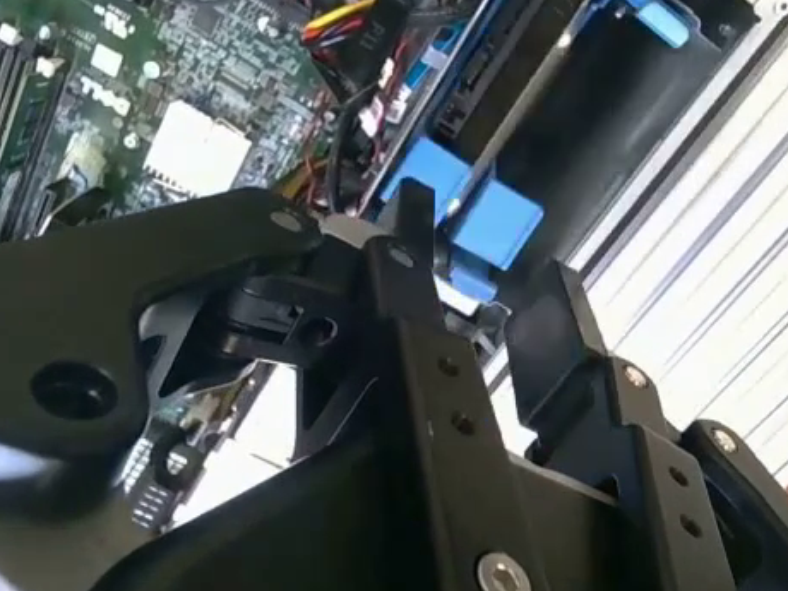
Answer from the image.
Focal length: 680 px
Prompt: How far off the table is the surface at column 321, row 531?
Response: ~32 centimeters.

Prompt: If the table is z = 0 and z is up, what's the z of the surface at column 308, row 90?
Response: ~2 centimeters.

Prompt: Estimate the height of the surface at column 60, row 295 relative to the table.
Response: ~31 centimeters.

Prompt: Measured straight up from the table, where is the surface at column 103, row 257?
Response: ~30 centimeters.

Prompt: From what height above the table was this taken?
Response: ~37 centimeters.

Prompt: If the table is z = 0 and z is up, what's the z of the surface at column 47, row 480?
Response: ~33 centimeters.

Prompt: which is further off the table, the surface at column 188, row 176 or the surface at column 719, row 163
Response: The surface at column 188, row 176.

